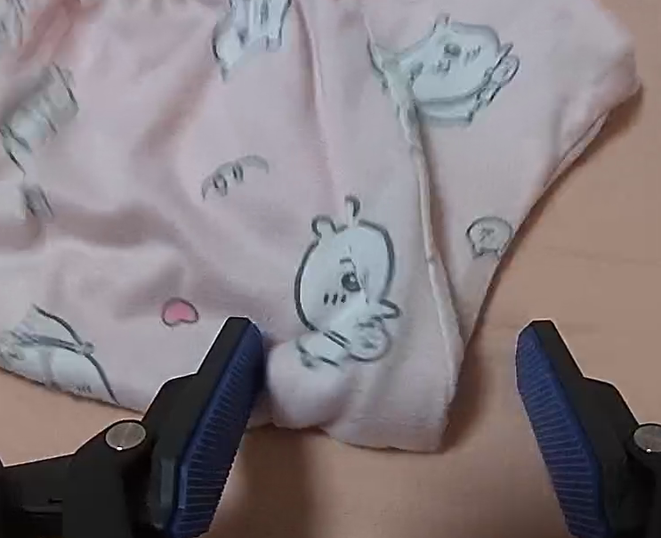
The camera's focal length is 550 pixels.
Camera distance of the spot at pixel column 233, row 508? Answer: It's about 136 millimetres away.
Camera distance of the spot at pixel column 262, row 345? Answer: It's about 129 millimetres away.
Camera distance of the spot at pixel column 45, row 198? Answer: It's about 153 millimetres away.
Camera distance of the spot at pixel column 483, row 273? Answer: It's about 139 millimetres away.
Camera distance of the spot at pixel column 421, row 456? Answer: It's about 134 millimetres away.
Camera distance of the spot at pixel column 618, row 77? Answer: It's about 140 millimetres away.
